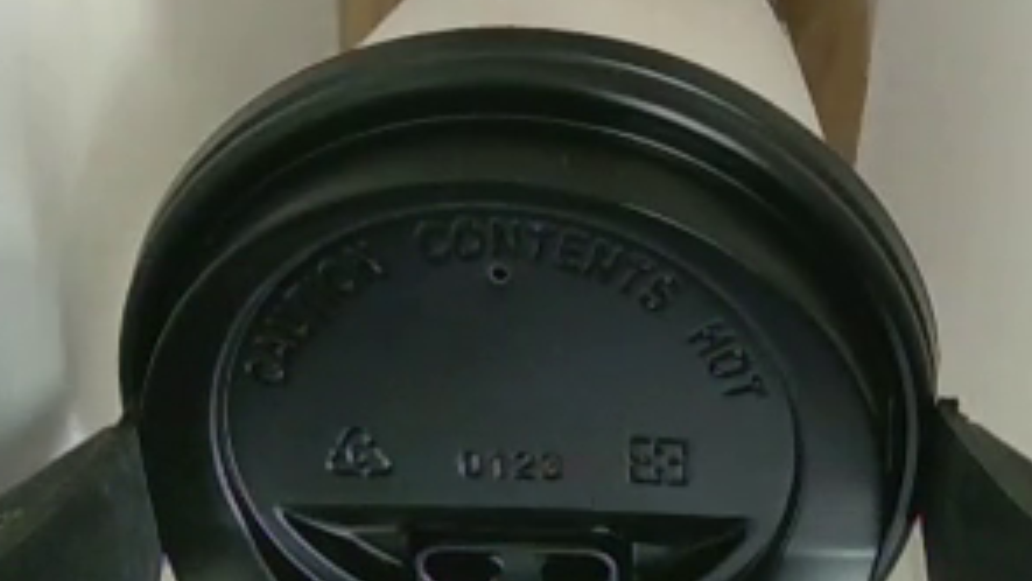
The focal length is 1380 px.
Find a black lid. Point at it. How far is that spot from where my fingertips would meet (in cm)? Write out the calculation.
Where the fingertips would meet: pixel (544, 448), depth: about 14.9 cm
Black lid: pixel (533, 348), depth: about 13.2 cm
Forward = object depth - fingertip depth = 13.2 - 14.9 = -1.7 cm
Right of the fingertips: about 0.0 cm
Down from the fingertips: about -1.2 cm
Distance = sqrt(forward^2 + right^2 + down^2) = sqrt((-1.7)^2 + 0.0^2 + (-1.2)^2) = 2.1 cm
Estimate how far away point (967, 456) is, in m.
0.132
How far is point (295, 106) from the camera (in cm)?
13.1
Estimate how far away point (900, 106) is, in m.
0.307
